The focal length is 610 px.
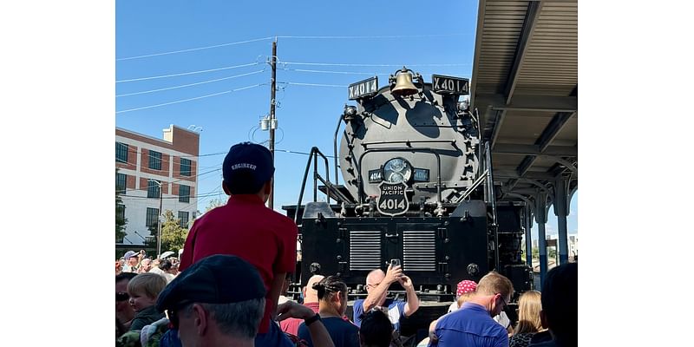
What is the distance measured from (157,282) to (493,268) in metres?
4.54

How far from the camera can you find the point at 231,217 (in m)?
2.24

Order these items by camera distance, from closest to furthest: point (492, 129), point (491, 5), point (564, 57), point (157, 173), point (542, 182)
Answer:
point (491, 5) → point (564, 57) → point (492, 129) → point (542, 182) → point (157, 173)

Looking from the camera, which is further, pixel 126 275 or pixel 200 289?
pixel 126 275

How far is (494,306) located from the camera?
384cm

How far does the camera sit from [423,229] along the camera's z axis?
6.73m

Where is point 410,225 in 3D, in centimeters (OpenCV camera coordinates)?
(71, 57, 679)

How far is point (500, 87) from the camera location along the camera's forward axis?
1334 cm

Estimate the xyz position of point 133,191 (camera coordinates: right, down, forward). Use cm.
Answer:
(-1217, 101, 3481)

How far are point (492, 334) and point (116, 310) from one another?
2.28 meters

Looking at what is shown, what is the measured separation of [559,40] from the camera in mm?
9555

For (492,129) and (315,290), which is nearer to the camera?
(315,290)

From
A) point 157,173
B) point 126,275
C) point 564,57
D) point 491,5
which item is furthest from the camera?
point 157,173

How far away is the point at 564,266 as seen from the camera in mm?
2348

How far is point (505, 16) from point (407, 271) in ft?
15.1

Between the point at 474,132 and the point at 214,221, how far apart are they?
672cm

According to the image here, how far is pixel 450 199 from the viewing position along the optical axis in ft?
27.3

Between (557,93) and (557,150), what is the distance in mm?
5622

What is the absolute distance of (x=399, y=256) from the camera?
680cm

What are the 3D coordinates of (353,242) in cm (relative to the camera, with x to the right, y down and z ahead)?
(7, 78, 695)

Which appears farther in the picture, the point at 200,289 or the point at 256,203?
the point at 256,203

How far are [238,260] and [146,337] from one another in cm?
112

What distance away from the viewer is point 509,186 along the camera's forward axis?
2638 centimetres
